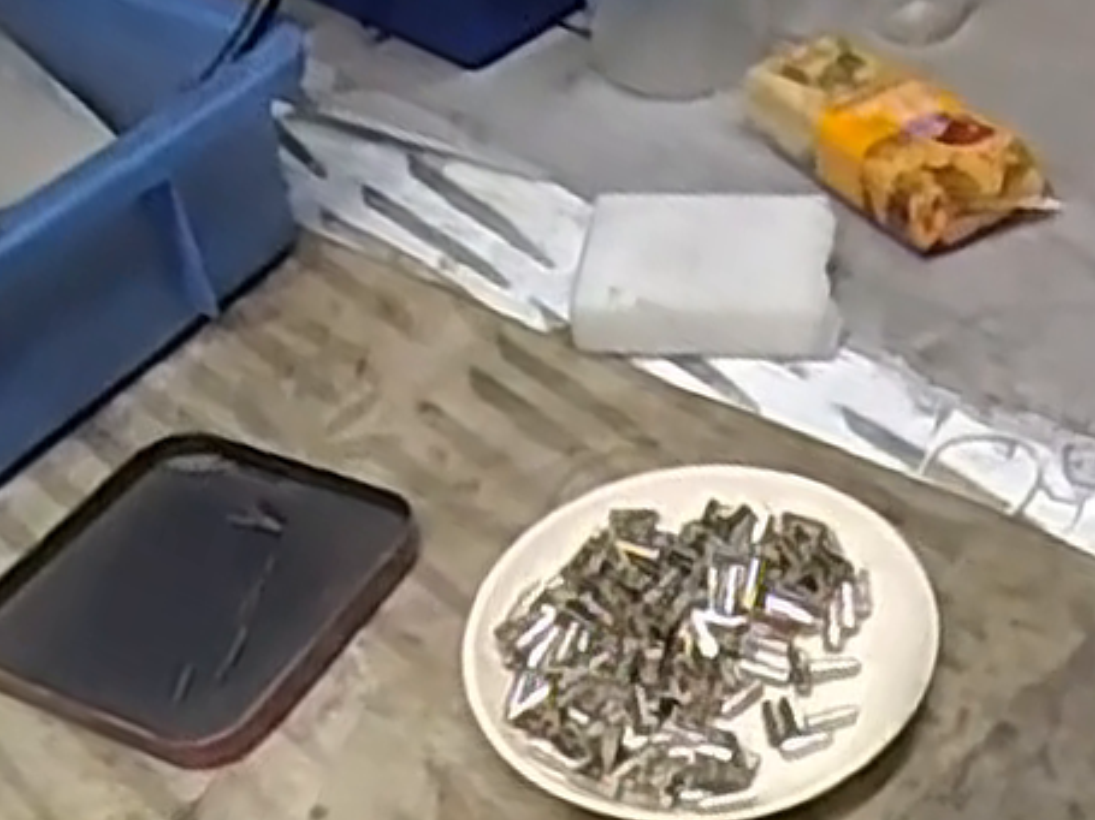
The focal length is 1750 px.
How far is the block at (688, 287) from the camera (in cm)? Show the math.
Edges: (574, 276), (832, 280)
Physical size ≈ 8.4 cm
Size in pixels = √((832 − 574)² + (280 − 276)²) = 258 px
Depth = focal length × physical size / size in pixels = 1750 × 8.4 / 258 = 57.0 cm
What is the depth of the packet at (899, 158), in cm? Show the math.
Edges: (778, 44), (1044, 214)
Physical size ≈ 10.9 cm
Size in pixels = √((1044 − 778)² + (214 − 44)²) = 316 px
Depth = focal length × physical size / size in pixels = 1750 × 10.9 / 316 = 60.4 cm
